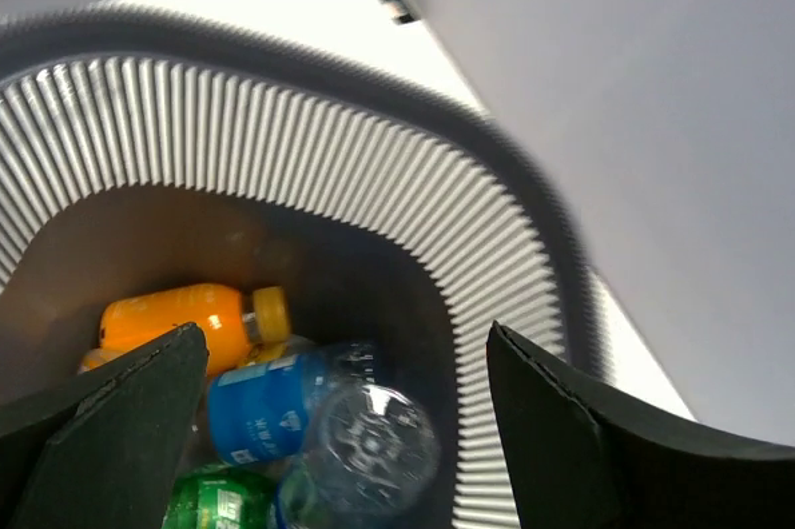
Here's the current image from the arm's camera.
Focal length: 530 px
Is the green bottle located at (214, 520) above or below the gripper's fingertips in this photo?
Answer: In the photo, the green bottle located at (214, 520) is below the gripper's fingertips.
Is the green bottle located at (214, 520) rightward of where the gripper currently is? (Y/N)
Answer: N
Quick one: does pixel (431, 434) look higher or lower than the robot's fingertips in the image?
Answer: In the image, pixel (431, 434) appears lower than the robot's fingertips.
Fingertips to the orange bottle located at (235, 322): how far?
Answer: Looks like 218 mm.
